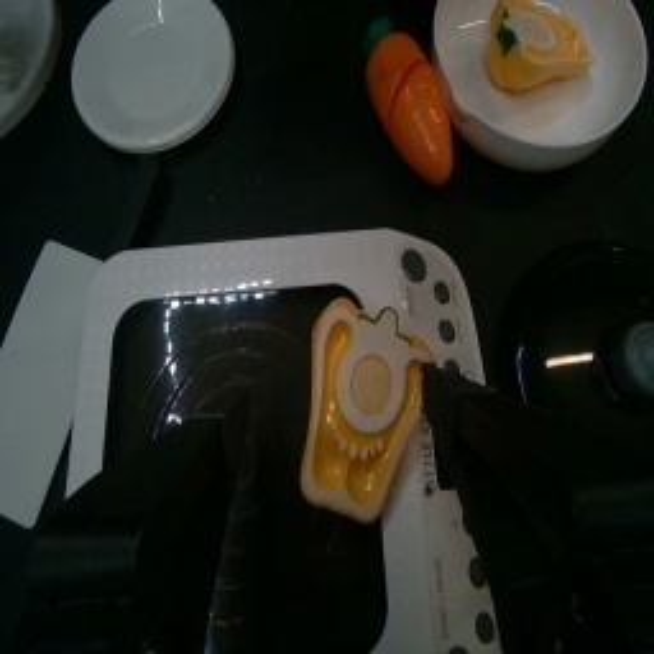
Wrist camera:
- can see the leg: no
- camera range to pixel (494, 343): 9 inches
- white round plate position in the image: (152, 70)
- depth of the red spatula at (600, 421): no red spatula visible
